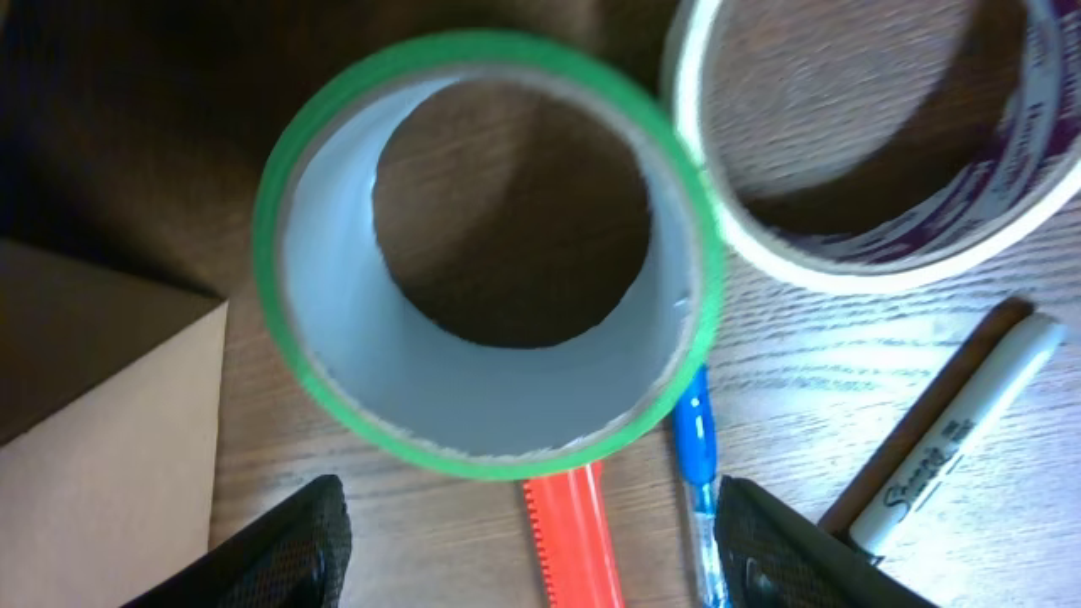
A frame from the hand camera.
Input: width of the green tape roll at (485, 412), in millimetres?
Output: Maybe 86 mm.
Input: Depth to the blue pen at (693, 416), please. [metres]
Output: Around 0.160 m.
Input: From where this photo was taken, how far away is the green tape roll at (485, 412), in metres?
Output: Looks like 0.133 m.
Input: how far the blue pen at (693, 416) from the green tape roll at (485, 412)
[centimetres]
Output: Close to 6.4 cm.
